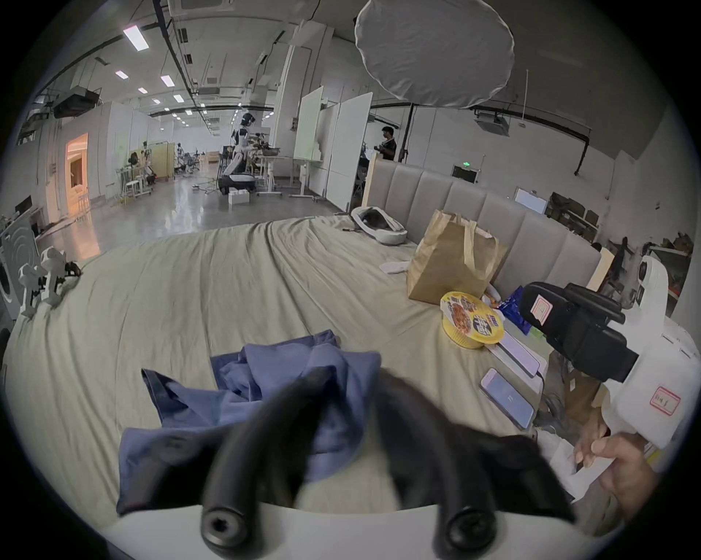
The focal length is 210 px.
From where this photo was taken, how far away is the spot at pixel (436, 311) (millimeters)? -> The camera is 540 mm from the spot at pixel (436, 311).
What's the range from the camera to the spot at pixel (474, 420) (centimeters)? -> Looks like 27.7 cm.
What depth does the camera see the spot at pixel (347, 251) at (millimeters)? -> The camera is 740 mm from the spot at pixel (347, 251).
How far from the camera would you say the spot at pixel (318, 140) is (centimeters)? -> 333.0 cm, roughly.
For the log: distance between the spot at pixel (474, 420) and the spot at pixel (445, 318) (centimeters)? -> It comes to 25.3 cm.
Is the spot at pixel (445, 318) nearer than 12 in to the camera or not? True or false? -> False
